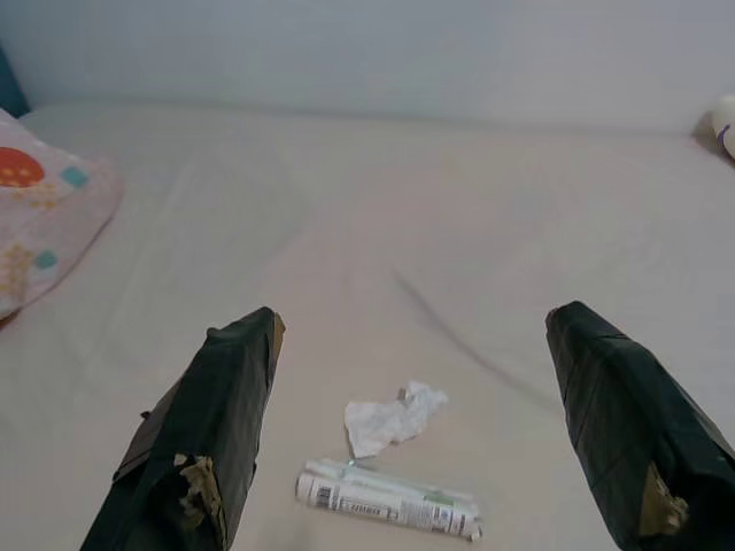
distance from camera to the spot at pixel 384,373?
446 millimetres
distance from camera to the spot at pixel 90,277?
541 millimetres
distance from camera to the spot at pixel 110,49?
847 millimetres
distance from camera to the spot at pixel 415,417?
408 millimetres
